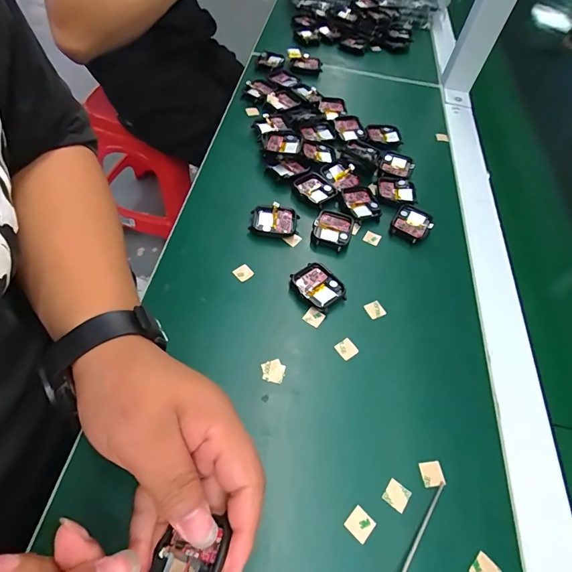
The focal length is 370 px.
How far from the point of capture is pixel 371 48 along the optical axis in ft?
2.046

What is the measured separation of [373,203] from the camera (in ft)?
1.314

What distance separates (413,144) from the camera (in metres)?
0.545

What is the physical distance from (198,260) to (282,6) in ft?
2.035

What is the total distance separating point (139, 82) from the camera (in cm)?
78.0

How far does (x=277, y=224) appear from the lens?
0.375 meters

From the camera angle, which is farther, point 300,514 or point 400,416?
point 400,416

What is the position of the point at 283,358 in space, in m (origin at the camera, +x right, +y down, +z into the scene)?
(-0.002, 0.059, 0.301)

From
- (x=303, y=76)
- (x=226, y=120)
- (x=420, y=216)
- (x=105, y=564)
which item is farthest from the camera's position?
(x=303, y=76)

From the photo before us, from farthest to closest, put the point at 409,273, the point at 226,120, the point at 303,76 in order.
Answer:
the point at 303,76 → the point at 226,120 → the point at 409,273

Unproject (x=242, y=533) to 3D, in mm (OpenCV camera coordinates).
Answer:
(-22, 124, 187)

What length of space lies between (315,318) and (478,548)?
19.0 centimetres

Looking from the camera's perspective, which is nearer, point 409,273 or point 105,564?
point 105,564

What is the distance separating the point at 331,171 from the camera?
16.62 inches

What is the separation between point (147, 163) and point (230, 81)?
30.8cm

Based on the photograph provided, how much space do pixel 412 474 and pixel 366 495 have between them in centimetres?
3.8

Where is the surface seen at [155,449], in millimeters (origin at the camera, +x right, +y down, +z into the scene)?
(-65, 80, 184)

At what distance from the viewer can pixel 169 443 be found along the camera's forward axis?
0.617ft

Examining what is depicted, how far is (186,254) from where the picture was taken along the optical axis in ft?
1.138

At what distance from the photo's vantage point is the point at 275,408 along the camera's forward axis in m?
0.278

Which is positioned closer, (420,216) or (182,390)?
(182,390)

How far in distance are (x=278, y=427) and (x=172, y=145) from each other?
78.0 centimetres

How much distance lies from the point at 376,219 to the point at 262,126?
191mm
